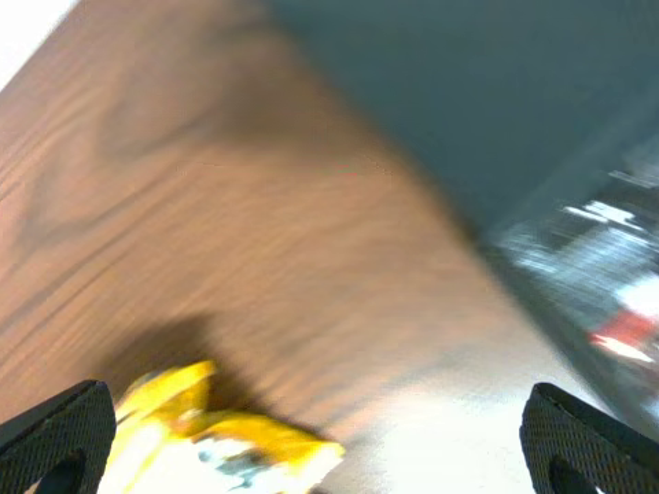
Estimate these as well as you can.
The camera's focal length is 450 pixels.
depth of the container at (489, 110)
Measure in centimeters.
Approximately 24.9 centimeters.
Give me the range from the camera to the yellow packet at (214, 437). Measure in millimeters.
Approximately 243 millimeters.
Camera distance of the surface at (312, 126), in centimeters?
Approximately 27.8 centimeters.
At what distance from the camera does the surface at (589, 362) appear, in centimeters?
Approximately 24.8 centimeters.
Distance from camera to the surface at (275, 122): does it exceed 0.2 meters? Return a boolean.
True
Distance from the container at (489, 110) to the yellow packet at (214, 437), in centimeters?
Approximately 23.6 centimeters.
